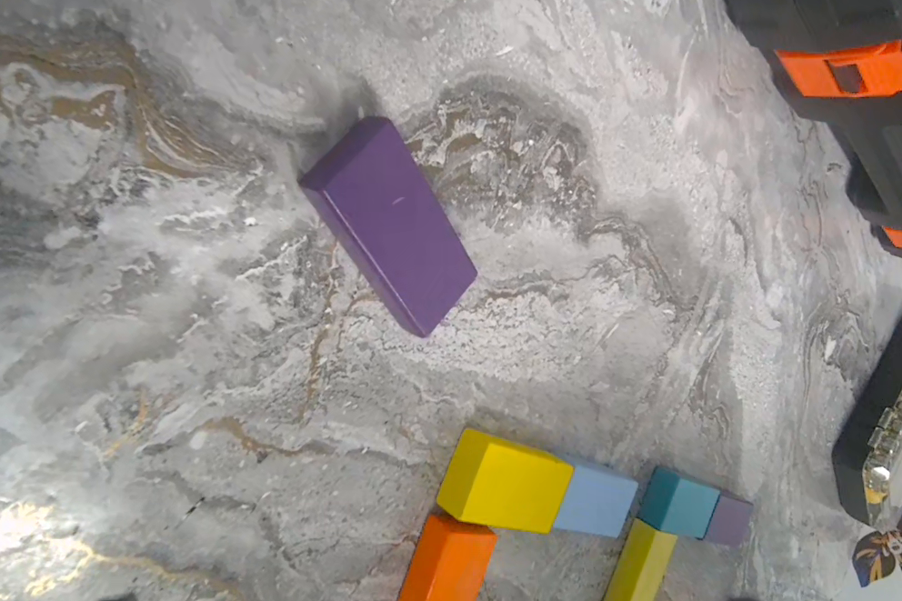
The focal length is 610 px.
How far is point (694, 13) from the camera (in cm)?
27.1
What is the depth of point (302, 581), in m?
0.20
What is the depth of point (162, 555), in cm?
17.3
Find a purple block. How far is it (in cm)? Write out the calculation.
Position in the image: (367, 190)
Edge pixels: (338, 142), (450, 308)
Span in the image = √((450 − 338)² + (308 − 142)²) = 200 px
Physical span ≈ 6.0 cm
Depth = focal length × physical span / span in the image = 610 × 6.0 / 200 = 18.3 cm
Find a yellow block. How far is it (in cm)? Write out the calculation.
Position in the image: (507, 482)
Edge pixels: (492, 525), (517, 444)
Span in the image = √((517 − 492)² + (525 − 444)²) = 85 px
Physical span ≈ 3.1 cm
Depth = focal length × physical span / span in the image = 610 × 3.1 / 85 = 22.2 cm
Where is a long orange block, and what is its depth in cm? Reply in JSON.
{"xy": [446, 573], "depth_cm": 23.0}
